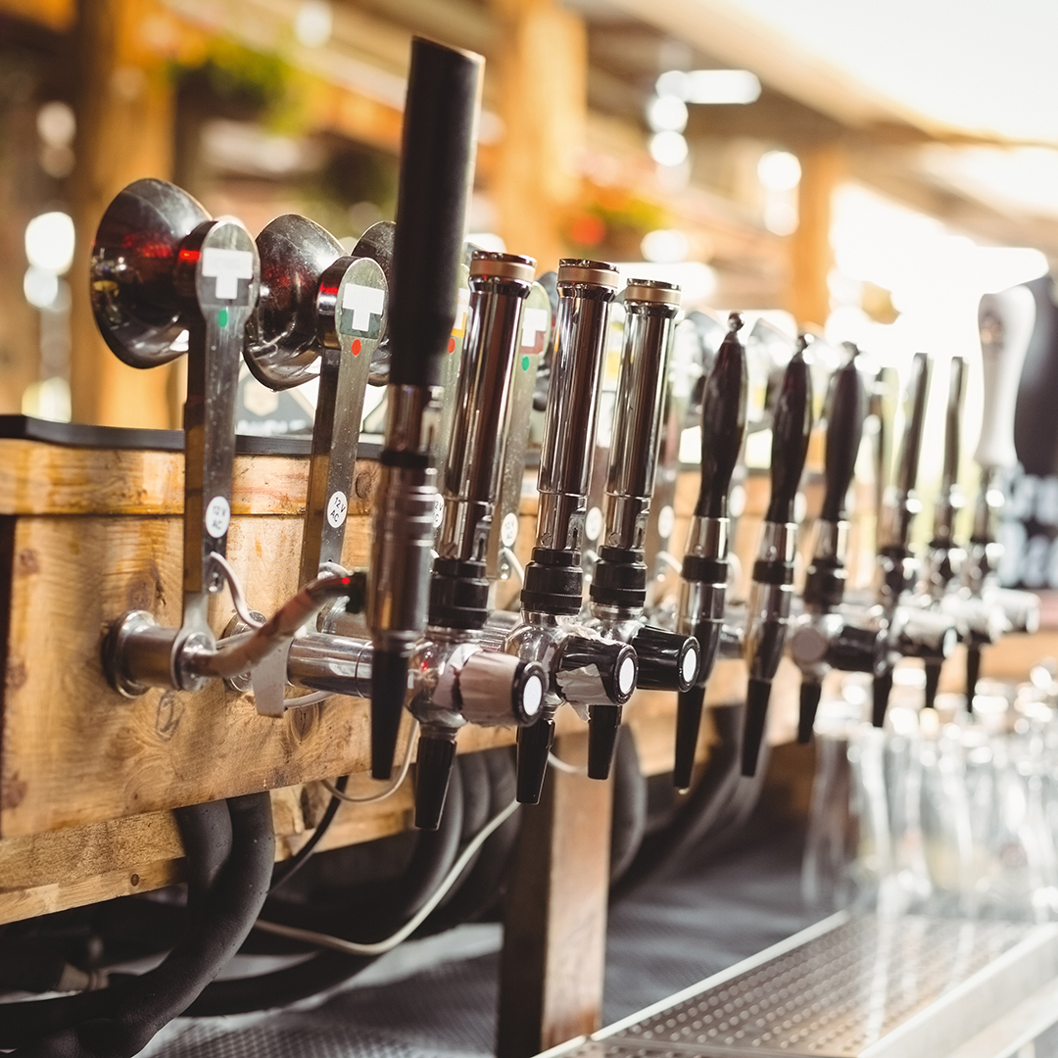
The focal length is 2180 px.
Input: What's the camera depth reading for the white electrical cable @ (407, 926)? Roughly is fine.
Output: 1.4 m
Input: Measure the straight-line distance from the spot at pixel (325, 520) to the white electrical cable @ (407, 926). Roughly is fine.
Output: 0.4 m
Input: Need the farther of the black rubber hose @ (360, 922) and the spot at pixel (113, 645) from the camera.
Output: the black rubber hose @ (360, 922)
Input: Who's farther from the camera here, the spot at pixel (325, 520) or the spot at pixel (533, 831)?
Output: the spot at pixel (533, 831)
